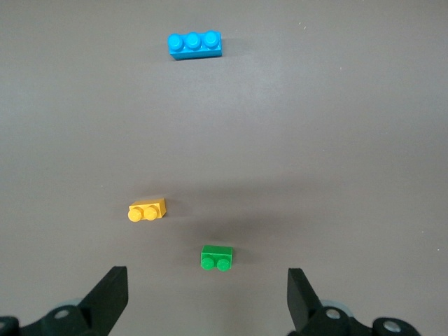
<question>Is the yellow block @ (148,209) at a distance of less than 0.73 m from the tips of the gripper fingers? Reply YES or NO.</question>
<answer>YES</answer>
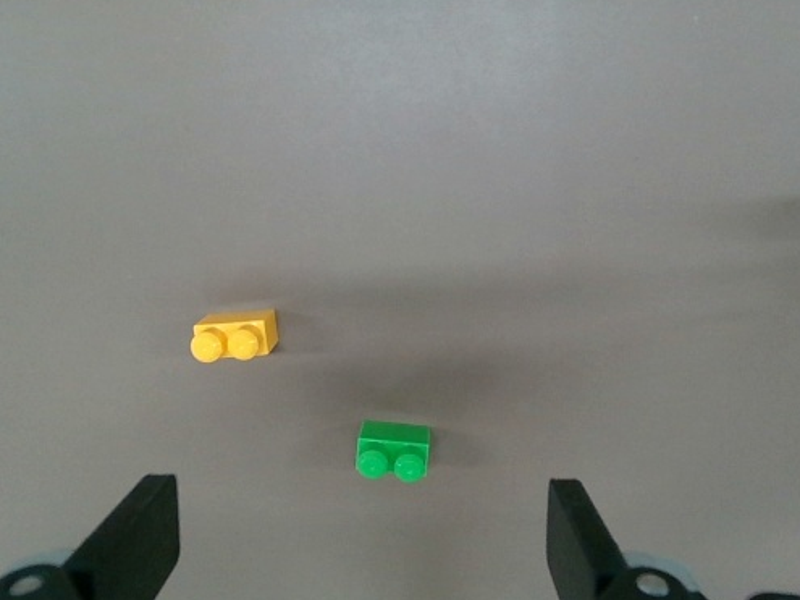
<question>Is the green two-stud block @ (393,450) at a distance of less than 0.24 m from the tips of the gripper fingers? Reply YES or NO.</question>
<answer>NO</answer>
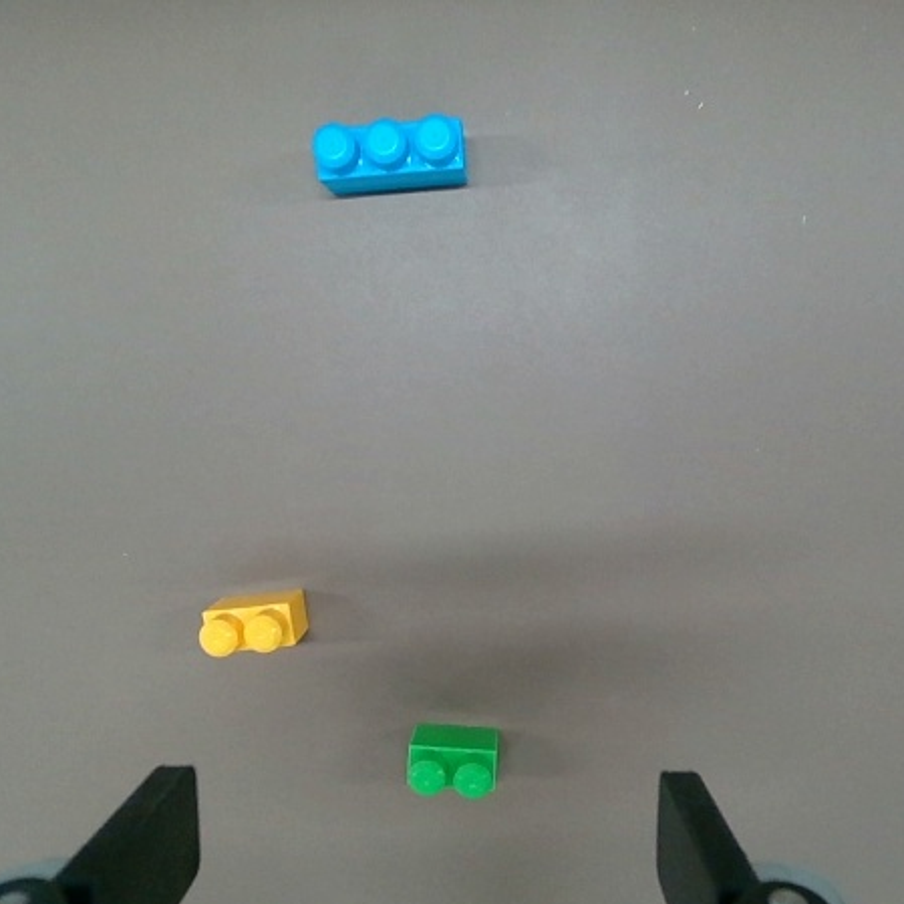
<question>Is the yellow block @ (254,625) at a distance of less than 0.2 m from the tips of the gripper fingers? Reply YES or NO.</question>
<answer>NO</answer>
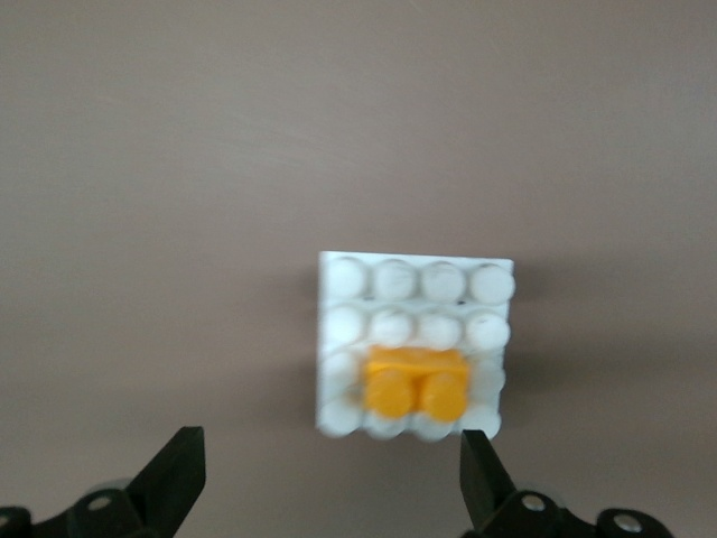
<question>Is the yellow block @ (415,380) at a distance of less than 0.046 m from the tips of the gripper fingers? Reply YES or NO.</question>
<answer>NO</answer>
